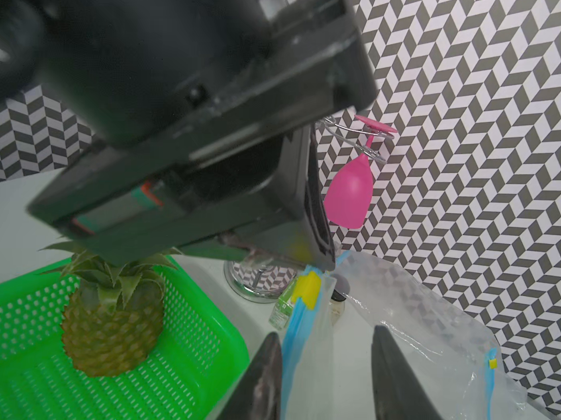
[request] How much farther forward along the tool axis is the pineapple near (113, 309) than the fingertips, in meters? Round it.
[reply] About 0.12 meters.
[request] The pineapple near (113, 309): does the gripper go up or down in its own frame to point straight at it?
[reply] Down.
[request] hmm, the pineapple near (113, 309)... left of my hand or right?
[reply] Left.
